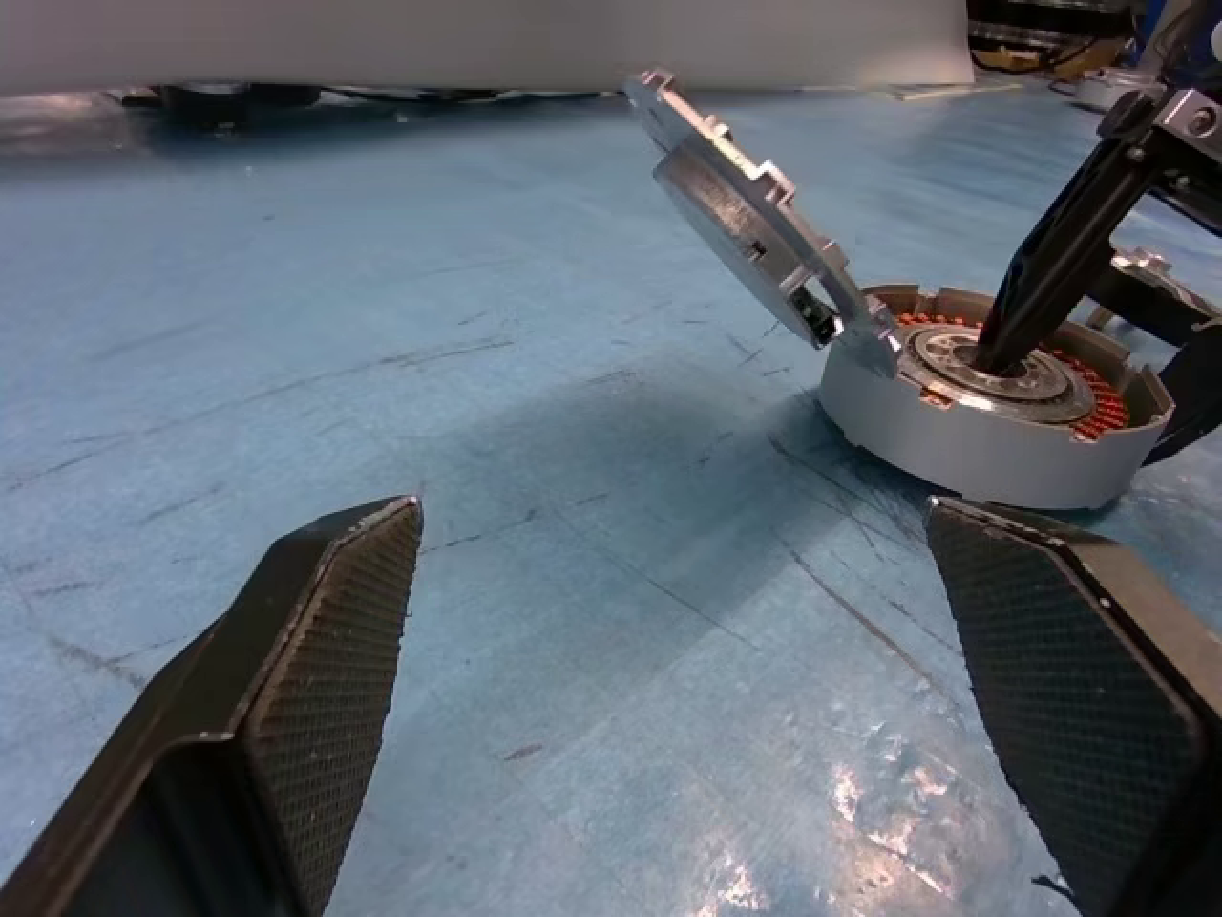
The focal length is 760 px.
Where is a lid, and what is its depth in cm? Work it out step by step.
Location: (736, 201)
Edges: (633, 79), (890, 375)
Size in the image = √((890 − 633)² + (375 − 79)²) = 392 px
True size ≈ 9.0 cm
Distance from the camera = focal length × true size / size in the image = 760 × 9.0 / 392 = 17.4 cm
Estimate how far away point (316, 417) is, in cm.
20.5
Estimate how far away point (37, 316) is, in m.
0.236
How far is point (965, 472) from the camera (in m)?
0.183
